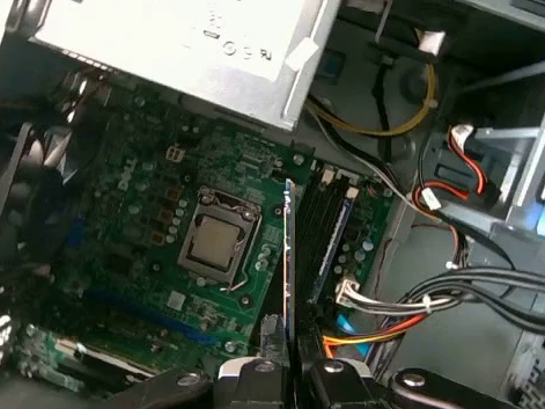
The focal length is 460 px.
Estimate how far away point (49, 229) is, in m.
0.293
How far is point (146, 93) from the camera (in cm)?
36.6
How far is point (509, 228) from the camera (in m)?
0.212
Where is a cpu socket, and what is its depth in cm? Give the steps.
Position in the image: (225, 220)
Endpoints: (206, 277), (232, 197)
Size in the image = sqrt((232 - 206)**2 + (277 - 197)**2) = 84 px
True size ~ 6.6 cm
Distance from the camera = focal length * true size / size in the image = 460 * 6.6 / 84 = 36.1 cm
